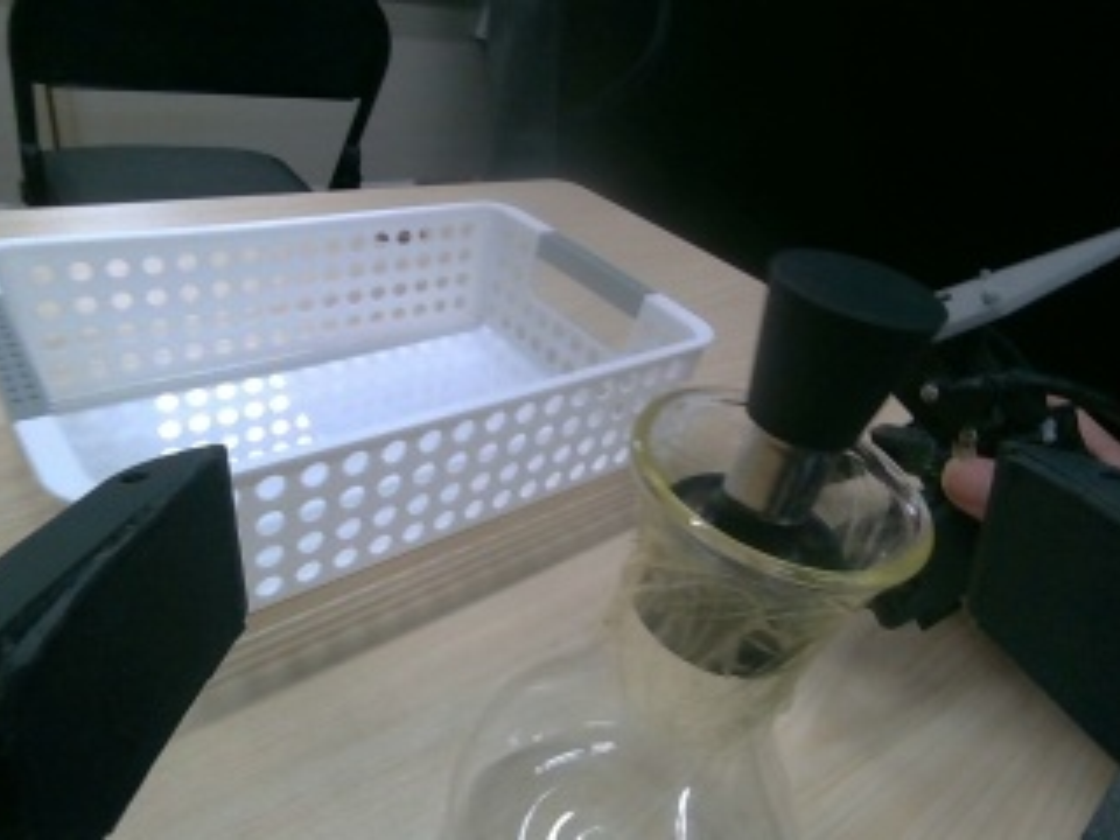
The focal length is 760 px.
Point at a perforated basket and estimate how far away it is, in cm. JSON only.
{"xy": [418, 358], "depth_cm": 41.9}
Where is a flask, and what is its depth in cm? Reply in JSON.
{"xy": [831, 509], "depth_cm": 13.1}
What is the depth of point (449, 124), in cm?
191.9
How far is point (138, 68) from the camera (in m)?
0.904
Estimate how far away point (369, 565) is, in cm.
28.2
